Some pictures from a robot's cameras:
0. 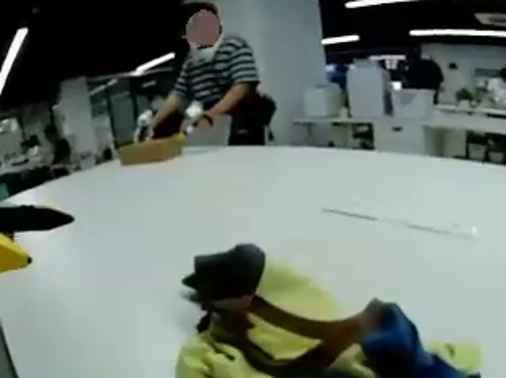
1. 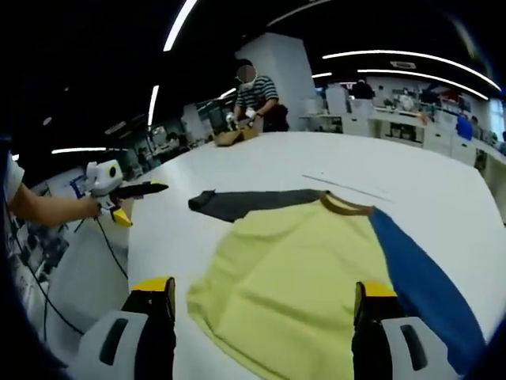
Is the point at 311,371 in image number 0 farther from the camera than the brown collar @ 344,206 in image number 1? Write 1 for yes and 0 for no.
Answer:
0
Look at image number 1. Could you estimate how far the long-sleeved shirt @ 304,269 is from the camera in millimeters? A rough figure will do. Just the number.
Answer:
231
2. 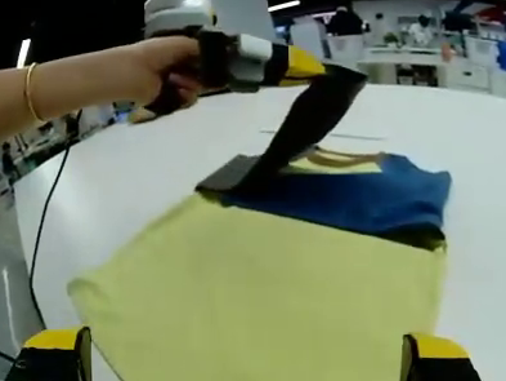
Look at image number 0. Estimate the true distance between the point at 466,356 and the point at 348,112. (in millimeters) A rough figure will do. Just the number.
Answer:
2545
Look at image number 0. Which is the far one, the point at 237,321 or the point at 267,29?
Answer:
point at 267,29
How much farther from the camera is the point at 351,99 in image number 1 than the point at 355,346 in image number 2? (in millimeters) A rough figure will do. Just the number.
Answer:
1538
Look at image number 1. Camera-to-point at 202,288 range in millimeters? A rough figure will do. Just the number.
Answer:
217
